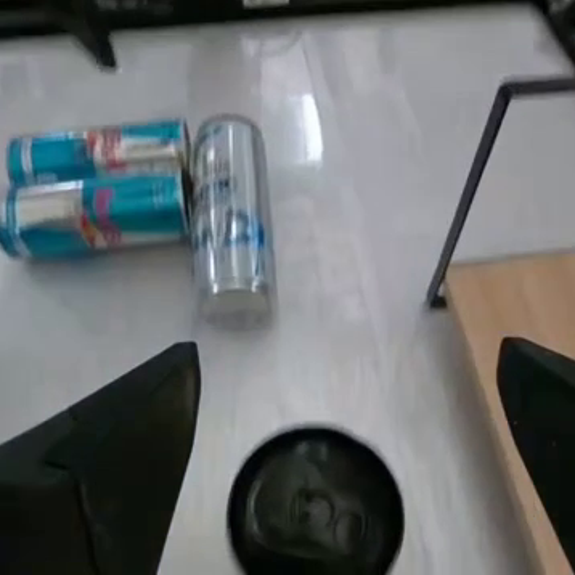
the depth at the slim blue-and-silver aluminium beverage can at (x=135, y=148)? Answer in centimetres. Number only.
39.0
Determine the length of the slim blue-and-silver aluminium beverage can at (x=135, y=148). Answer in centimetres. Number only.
13.7
